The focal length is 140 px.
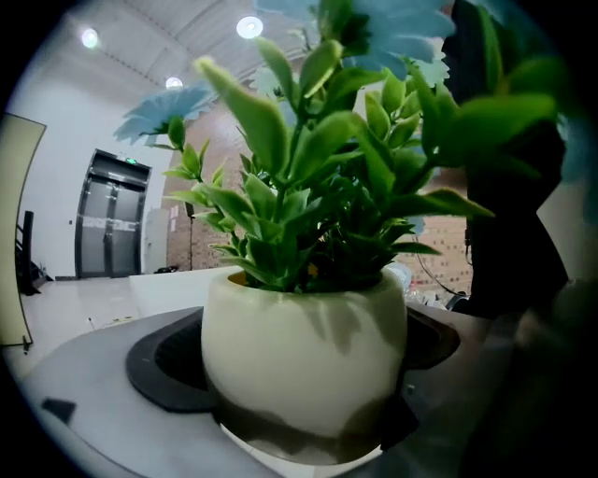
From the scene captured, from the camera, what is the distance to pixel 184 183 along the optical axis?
2.73 meters

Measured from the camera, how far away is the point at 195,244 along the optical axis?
237.1 cm

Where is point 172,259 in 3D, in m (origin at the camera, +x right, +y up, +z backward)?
(-3.088, -0.525, -2.677)

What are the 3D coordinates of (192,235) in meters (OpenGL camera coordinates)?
(-2.199, 0.030, -2.433)

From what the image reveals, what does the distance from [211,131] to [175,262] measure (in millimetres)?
3248

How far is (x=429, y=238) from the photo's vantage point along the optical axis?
124.0 centimetres

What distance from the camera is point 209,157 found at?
246.5cm

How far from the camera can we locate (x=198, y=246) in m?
2.33

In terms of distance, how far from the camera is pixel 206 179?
7.923ft

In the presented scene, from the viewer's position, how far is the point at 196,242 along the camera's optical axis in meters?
2.37

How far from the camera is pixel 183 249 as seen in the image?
8.264 ft

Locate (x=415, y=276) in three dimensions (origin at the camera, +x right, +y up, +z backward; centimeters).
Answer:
(122.2, -42.7, -125.4)

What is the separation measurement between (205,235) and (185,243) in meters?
0.75

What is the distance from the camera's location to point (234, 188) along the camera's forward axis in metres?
2.13
